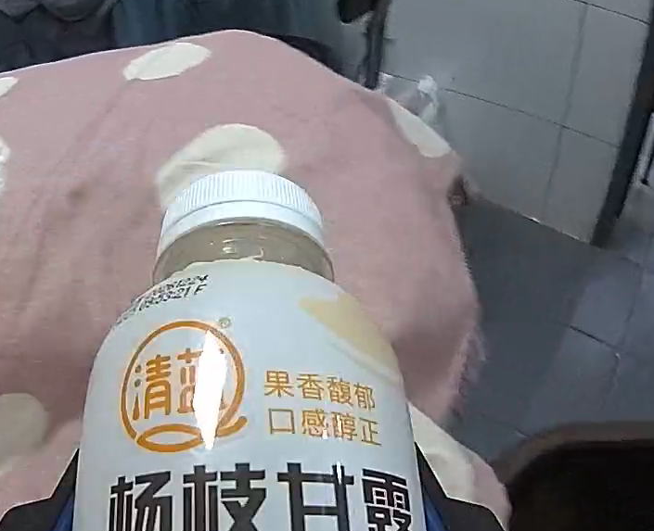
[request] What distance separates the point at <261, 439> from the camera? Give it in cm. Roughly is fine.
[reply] 8 cm
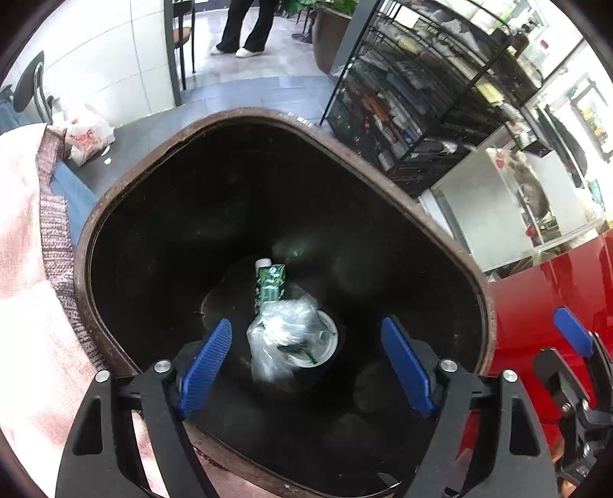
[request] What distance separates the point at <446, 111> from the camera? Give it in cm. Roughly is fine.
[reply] 45 cm
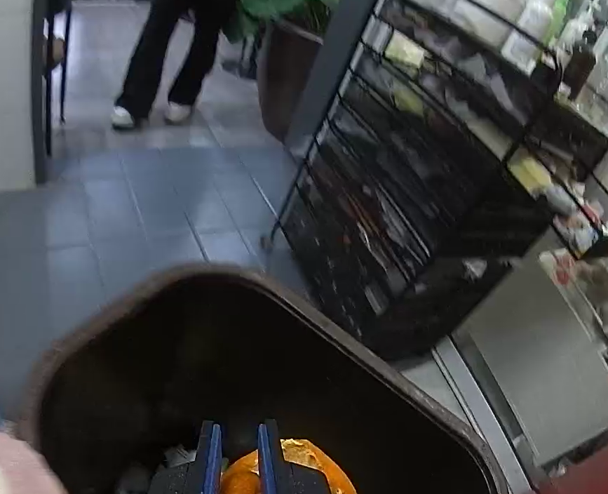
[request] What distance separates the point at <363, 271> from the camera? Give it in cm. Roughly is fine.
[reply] 99 cm
